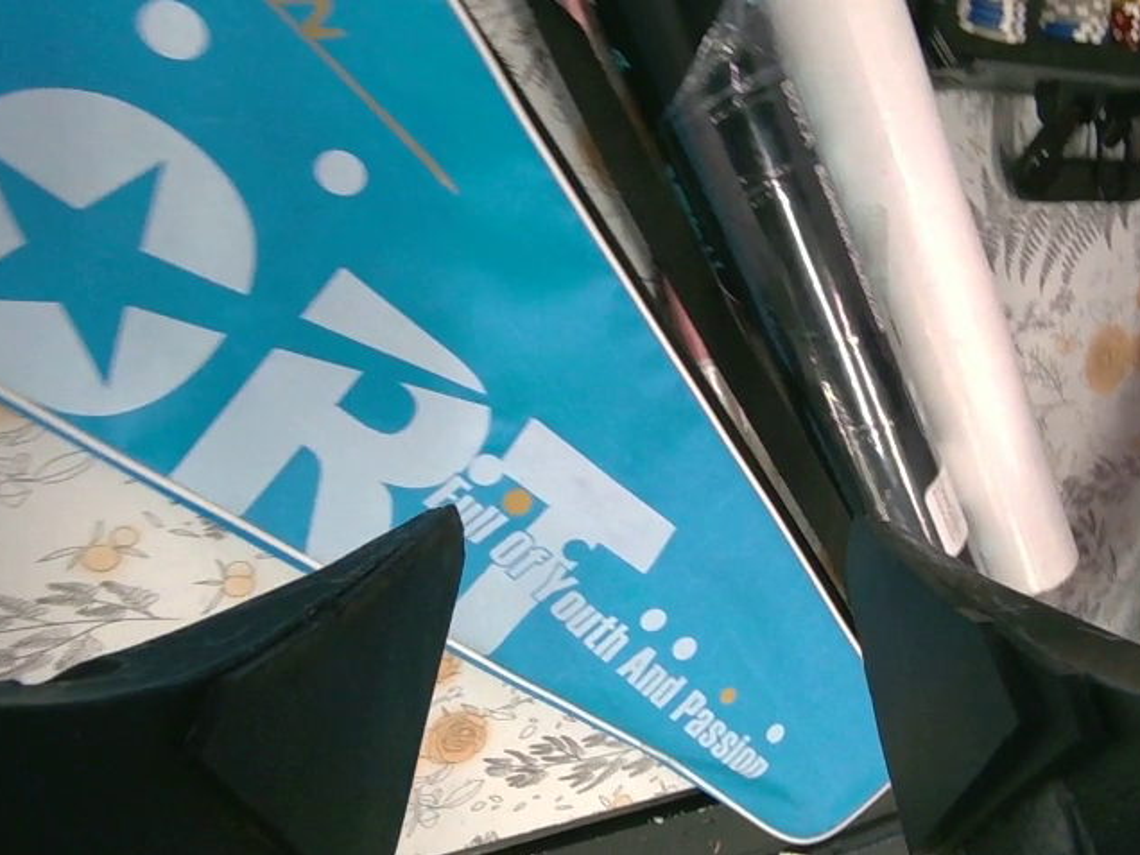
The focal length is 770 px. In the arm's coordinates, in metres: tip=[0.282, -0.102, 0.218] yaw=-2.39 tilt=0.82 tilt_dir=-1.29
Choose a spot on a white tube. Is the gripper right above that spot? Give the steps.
White tube: at (848, 43)
Where the gripper would land: (467, 422)
Offset right in the picture: about 0.155 m
Offset up in the picture: about 0.152 m
Picture right, in the arm's axes = (cos(yaw), sin(yaw)) = (cos(-2.39), sin(-2.39)) = (-0.731, -0.683)
Picture up, in the arm's axes = (-sin(yaw), cos(yaw)) = (0.683, -0.731)
Move = offset right * picture right + offset up * picture up = 0.155 * (-0.731, -0.683) + 0.152 * (0.683, -0.731) = (-0.009, -0.217) m
Target = tip + move = (0.282, -0.102) + (-0.009, -0.217) = (0.273, -0.319) m
Length of the move = sqrt((-0.009)^2 + (-0.217)^2) = 0.217 m
Lined up (within 0.02 m)? 0.217 >= 0.02, so no
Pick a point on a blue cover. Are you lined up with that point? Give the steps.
Blue cover: at (251, 251)
Where the gripper would land: (467, 422)
Offset right in the picture: about -0.071 m
Offset up in the picture: about 0.062 m
Picture right, in the arm's axes = (cos(yaw), sin(yaw)) = (cos(-2.39), sin(-2.39)) = (-0.731, -0.683)
Picture up, in the arm's axes = (-sin(yaw), cos(yaw)) = (0.683, -0.731)
Move = offset right * picture right + offset up * picture up = -0.071 * (-0.731, -0.683) + 0.062 * (0.683, -0.731) = (0.094, 0.003) m
Target = tip + move = (0.282, -0.102) + (0.094, 0.003) = (0.376, -0.099) m
Length of the move = sqrt(0.094^2 + 0.003^2) = 0.094 m
Lined up (within 0.02 m)? 0.094 >= 0.02, so no
